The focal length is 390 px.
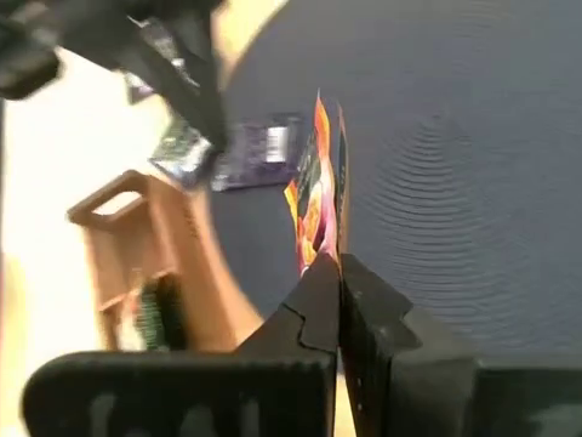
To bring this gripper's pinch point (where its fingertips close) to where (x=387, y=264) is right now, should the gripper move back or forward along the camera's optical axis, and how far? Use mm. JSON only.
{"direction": "forward", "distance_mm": 154}

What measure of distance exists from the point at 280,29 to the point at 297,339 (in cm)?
36.1

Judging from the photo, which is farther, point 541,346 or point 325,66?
point 325,66

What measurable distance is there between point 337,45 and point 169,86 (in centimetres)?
20.3

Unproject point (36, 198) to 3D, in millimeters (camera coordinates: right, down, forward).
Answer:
(-275, -22, 426)

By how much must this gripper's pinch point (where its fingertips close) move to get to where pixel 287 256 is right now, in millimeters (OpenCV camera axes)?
(-14, 10, 184)

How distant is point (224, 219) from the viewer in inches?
12.76

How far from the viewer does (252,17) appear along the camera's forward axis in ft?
1.267

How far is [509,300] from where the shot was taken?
9.05 inches

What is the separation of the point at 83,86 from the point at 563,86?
47.3cm

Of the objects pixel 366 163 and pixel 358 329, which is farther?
pixel 366 163

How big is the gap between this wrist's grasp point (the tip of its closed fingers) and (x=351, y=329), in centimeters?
2.8

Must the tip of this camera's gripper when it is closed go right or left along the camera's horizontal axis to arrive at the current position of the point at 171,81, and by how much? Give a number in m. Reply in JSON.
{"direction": "left", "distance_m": 0.067}

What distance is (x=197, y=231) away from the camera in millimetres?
326

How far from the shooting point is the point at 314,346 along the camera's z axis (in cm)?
6.1

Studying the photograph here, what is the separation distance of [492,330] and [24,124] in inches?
21.26

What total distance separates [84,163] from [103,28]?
28.1cm

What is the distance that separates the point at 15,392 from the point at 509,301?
40.9cm

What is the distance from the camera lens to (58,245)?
390 millimetres

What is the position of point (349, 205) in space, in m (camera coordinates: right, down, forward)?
(0.043, -0.009, 0.287)

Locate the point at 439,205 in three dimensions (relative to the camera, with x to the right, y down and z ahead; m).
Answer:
(0.100, -0.009, 0.263)

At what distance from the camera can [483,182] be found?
256mm

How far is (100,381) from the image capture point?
0.035 meters

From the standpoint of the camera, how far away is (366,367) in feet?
0.237

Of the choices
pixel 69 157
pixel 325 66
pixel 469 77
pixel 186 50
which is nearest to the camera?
pixel 186 50

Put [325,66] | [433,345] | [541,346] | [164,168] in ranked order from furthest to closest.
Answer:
1. [164,168]
2. [325,66]
3. [541,346]
4. [433,345]

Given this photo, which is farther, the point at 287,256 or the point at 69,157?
the point at 69,157
